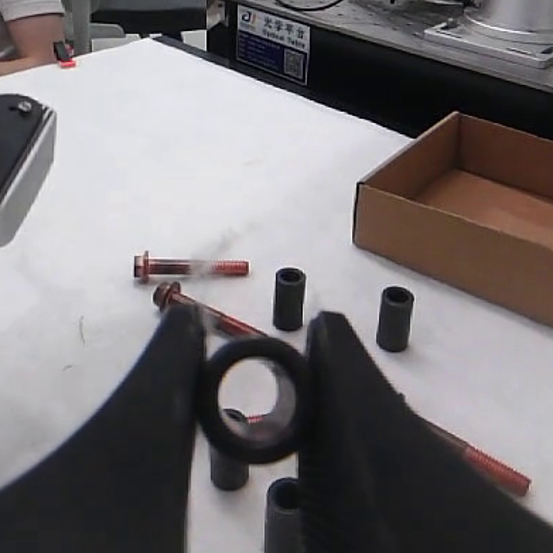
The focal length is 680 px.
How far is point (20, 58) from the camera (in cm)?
117.4
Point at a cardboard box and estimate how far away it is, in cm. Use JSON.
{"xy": [526, 221], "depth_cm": 49.1}
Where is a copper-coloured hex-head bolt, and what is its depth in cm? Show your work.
Position in the image: (146, 266)
Edge pixels: (133, 266), (248, 266)
Apparent size = 248 - 133 = 115 px
True size ≈ 7.1 cm
Distance from the camera = focal length · true size / apparent size = 680 · 7.1 / 115 = 42.0 cm
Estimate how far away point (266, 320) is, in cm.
39.6
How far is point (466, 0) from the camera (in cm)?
69.5
